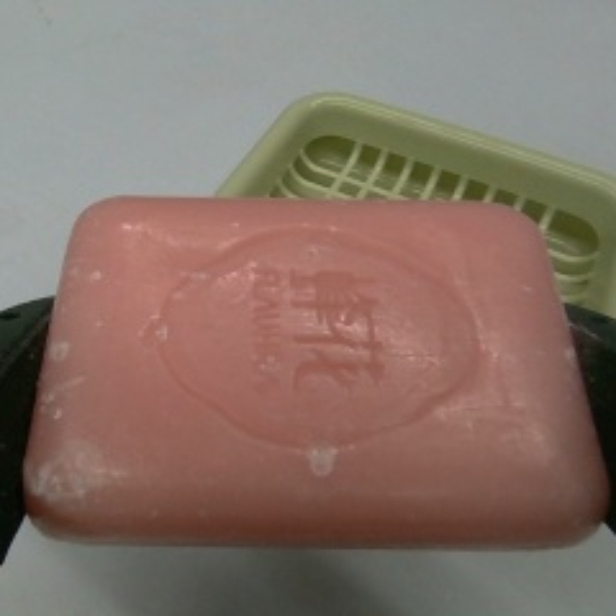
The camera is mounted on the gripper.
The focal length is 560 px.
Along the camera's depth axis, the soap bar relative to the soap dish at x=350, y=147 is closer.
the on-screen vertical direction for getting the soap bar to the soap dish at x=350, y=147 is up
